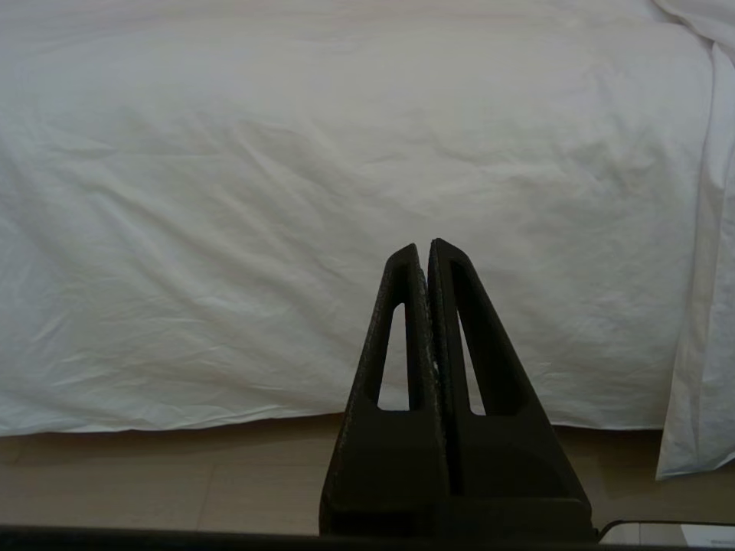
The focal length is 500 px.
[request] How far does the point at 48,255 lie from the point of view of this shot (cm)? Don't use digits.
[reply] fifty-five centimetres
[request] The point at 97,372 and the point at 245,471: which one is nearer to the camera?
[reply] the point at 97,372
[request] The point at 260,500 is how far from the point at 97,372 (cm)? Don't use digits.
[reply] thirty-three centimetres
